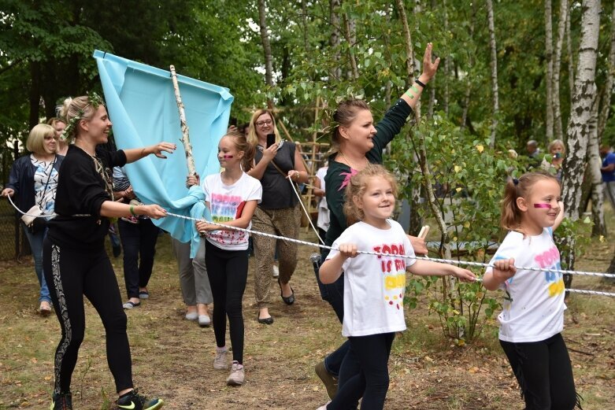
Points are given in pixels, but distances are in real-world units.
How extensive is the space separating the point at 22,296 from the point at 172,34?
7833 mm

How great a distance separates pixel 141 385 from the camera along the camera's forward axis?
5.48 metres

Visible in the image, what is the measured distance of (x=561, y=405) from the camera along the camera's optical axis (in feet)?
12.3

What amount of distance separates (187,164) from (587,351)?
374cm

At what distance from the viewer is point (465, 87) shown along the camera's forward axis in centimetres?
1925

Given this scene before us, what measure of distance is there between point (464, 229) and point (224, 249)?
1.95 meters

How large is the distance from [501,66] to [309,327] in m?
18.5

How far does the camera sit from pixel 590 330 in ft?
22.9

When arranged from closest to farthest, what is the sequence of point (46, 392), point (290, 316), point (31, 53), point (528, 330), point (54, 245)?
point (528, 330) < point (54, 245) < point (46, 392) < point (290, 316) < point (31, 53)

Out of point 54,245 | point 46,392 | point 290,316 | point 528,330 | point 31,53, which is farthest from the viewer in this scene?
point 31,53

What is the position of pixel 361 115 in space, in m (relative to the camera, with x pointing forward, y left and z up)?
(4.29, -0.32, 0.53)

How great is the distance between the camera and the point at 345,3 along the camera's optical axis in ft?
20.4

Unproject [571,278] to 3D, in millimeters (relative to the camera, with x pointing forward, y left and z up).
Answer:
(8266, -2976, -826)

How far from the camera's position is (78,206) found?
14.4 feet

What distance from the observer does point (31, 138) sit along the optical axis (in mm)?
7535

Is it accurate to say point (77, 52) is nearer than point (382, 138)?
No

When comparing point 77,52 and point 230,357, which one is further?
point 77,52

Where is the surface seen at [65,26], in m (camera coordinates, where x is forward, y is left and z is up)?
(11.95, 3.94, 2.92)

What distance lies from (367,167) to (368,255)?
0.51 m

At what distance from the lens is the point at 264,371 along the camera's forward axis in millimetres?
5938

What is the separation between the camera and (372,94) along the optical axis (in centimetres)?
795

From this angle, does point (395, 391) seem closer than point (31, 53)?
Yes

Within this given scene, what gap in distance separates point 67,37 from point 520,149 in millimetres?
18310
